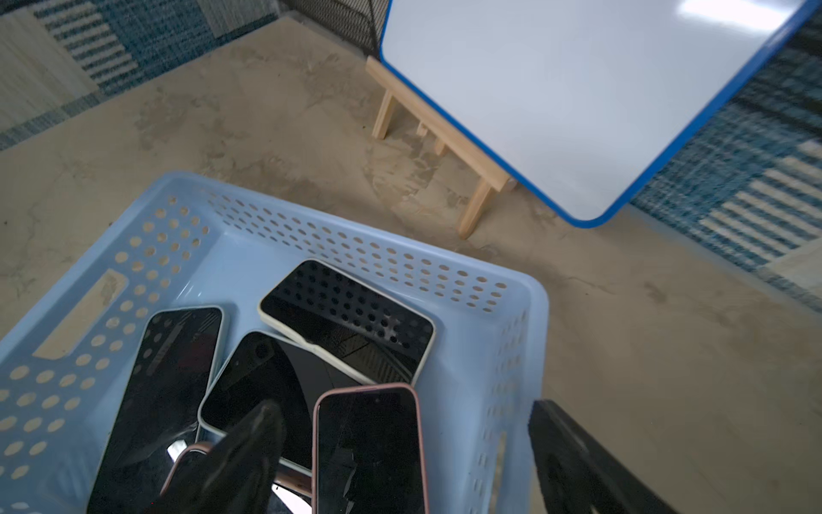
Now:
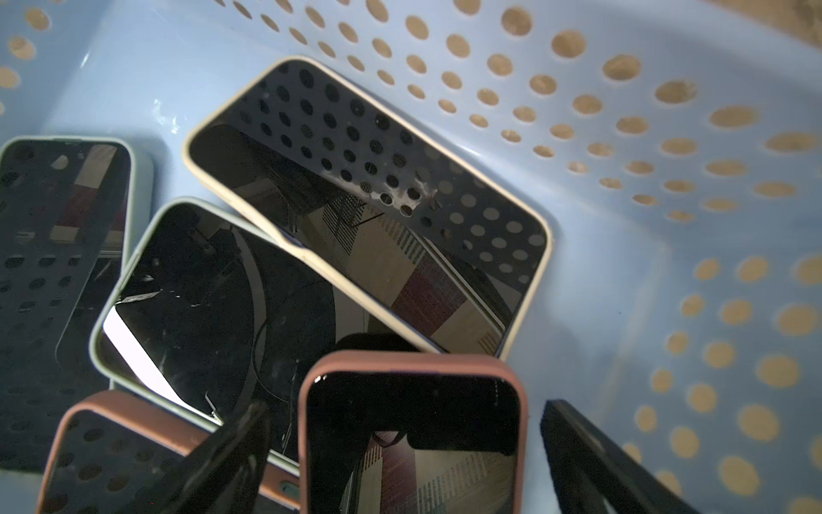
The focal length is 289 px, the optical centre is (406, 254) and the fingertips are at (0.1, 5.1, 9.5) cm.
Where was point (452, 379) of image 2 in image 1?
[384, 392]
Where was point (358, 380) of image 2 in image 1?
[341, 398]
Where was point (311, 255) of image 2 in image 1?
[318, 348]
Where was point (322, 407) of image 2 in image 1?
[324, 414]
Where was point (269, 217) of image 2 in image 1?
[296, 334]
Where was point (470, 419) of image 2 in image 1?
[391, 412]
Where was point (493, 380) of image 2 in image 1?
[402, 389]
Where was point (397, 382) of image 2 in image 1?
[359, 397]
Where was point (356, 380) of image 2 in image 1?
[340, 398]
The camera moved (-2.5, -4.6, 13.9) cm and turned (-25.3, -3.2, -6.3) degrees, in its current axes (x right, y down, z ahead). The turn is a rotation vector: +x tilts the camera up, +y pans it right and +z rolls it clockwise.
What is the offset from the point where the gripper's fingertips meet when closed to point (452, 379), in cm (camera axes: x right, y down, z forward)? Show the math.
Same point in image 1: (384, 392)
Lens distortion: small, but non-square pixels can throw off triangulation
Estimated depth: about 8.6 cm
Right of the camera: about 1.4 cm
Down from the camera: about 3.5 cm
Offset = (right, down, depth) - fingertips = (1.4, 3.5, 8.6) - (0.1, 5.1, 9.5) = (1.3, -1.6, -0.9) cm
If I closed now, would that point be between the fingertips? no
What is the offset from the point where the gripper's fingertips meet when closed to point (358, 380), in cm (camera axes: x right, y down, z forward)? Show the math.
Same point in image 1: (341, 398)
Lens distortion: small, but non-square pixels can throw off triangulation
Estimated depth: about 8.9 cm
Right of the camera: about -1.5 cm
Down from the camera: about 3.6 cm
Offset = (right, down, depth) - fingertips = (-1.5, 3.6, 8.9) - (0.1, 5.1, 9.5) = (-1.6, -1.5, -0.6) cm
If I closed now, would that point be between the fingertips? maybe
